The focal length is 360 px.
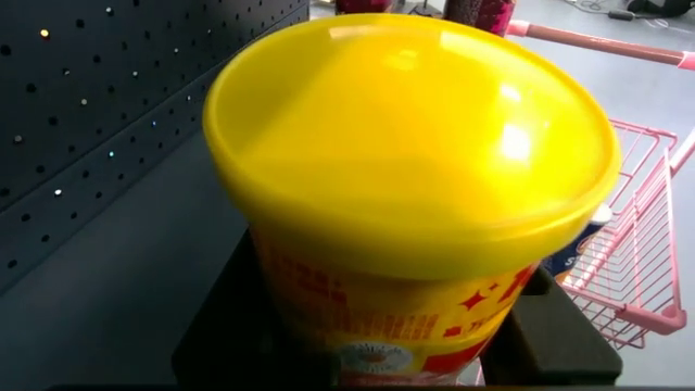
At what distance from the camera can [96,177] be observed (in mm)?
294

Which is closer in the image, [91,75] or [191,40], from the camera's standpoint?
[91,75]

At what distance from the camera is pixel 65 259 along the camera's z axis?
0.270 metres

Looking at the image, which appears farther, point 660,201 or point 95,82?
point 660,201

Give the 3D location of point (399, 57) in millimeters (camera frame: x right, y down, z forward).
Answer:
(10, -28, 67)

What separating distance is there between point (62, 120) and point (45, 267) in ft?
0.365

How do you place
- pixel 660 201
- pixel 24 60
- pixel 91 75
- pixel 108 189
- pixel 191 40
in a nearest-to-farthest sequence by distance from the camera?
1. pixel 24 60
2. pixel 91 75
3. pixel 108 189
4. pixel 191 40
5. pixel 660 201

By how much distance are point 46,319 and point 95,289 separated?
0.031 metres

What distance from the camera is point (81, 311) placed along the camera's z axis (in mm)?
243

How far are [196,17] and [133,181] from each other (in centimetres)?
17.8

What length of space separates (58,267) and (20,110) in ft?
0.376

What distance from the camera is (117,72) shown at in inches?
11.58

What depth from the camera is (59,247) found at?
27.7 centimetres

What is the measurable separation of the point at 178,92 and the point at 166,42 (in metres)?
0.048

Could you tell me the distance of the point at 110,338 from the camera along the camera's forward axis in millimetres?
231

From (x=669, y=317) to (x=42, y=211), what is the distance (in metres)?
0.748

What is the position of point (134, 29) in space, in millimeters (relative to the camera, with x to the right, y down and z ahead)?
(-181, -147, 298)

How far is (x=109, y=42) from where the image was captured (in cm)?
28.0

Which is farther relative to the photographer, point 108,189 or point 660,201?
point 660,201

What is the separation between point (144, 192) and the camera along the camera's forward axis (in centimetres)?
32.6

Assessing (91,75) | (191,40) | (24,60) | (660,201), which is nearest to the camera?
(24,60)

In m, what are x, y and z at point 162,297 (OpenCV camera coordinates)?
(-0.132, 0.067, 0.252)

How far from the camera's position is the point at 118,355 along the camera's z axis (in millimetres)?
224
